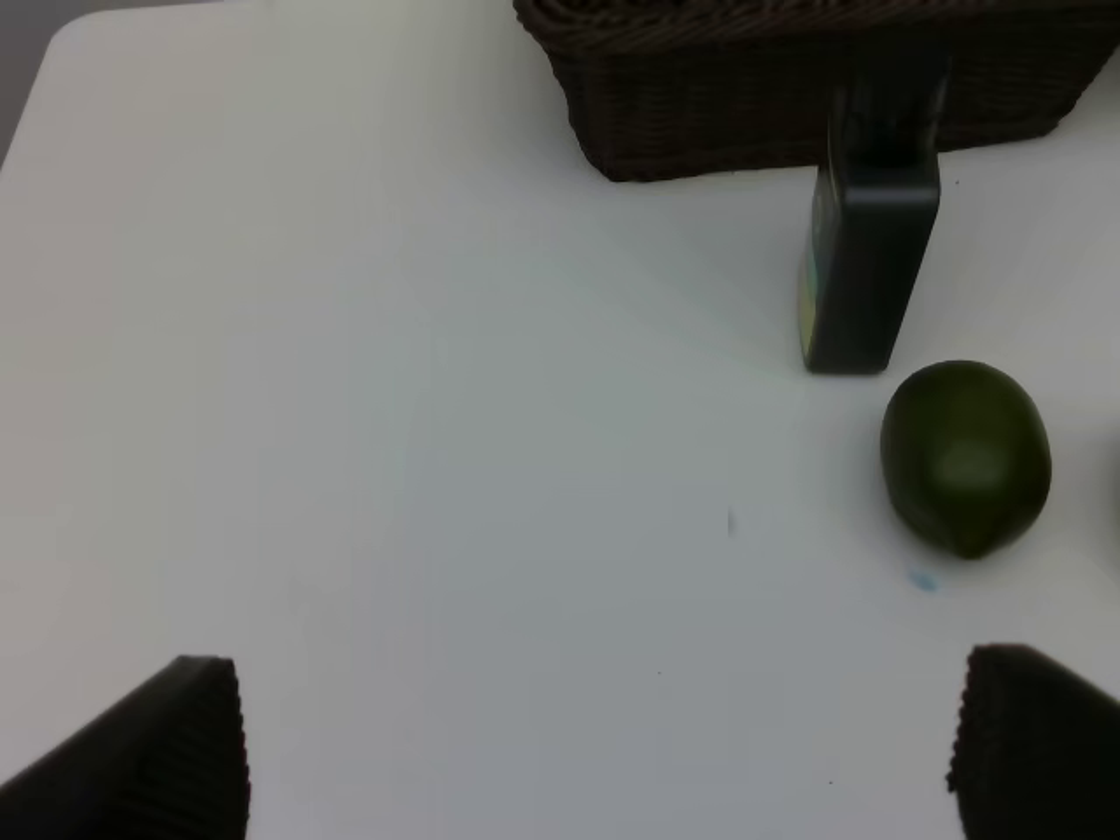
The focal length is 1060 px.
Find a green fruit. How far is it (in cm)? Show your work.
Location: (966, 447)
Edge pixels: (942, 363), (989, 551)
Span in pixels = √((989 − 942)² + (551 − 363)²) = 194 px
True span ≈ 7.3 cm
Depth = focal length × true span ÷ span in pixels = 1060 × 7.3 ÷ 194 = 39.9 cm
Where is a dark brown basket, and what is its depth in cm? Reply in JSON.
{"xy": [683, 88], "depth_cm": 46.1}
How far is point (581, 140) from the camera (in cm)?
50.6
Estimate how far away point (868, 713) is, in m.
0.364
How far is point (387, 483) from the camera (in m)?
0.424
